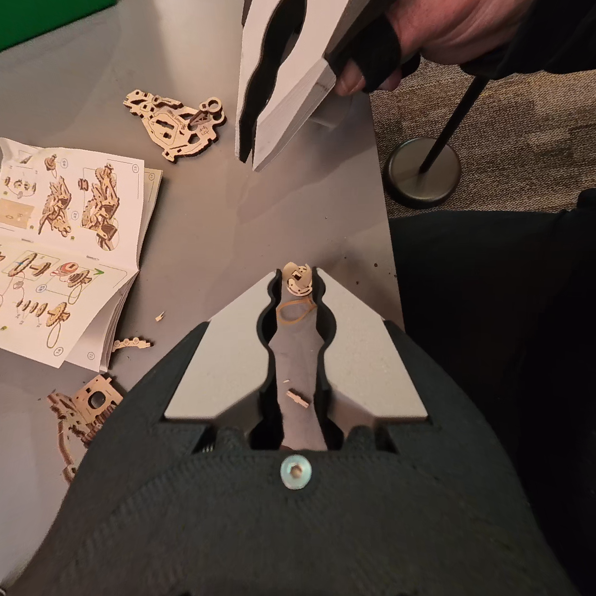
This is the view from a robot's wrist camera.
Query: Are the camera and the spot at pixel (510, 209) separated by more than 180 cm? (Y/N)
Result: N
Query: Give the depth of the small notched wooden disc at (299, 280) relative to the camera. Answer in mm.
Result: 152
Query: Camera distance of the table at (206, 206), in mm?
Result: 210
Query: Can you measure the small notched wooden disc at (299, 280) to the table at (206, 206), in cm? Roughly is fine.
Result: 12
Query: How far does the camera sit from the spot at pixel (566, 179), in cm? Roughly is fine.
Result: 80
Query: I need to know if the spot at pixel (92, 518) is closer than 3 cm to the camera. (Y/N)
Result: N
